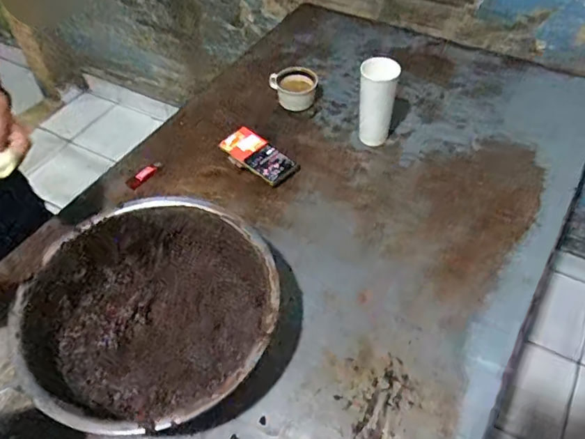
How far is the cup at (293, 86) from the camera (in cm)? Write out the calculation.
Endpoints: (268, 83), (318, 83)
Actual span ≈ 11.1 cm
Span in pixels = 318 - 268 = 50 px
Focal length ≈ 510 px
Depth = focal length × actual span / span in pixels = 510 × 11.1 / 50 = 113.2 cm
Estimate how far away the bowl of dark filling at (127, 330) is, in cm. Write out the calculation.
Endpoints: (8, 314), (278, 314)
Actual span ≈ 38.5 cm
Span in pixels = 278 - 8 = 270 px
Depth = focal length × actual span / span in pixels = 510 × 38.5 / 270 = 72.7 cm
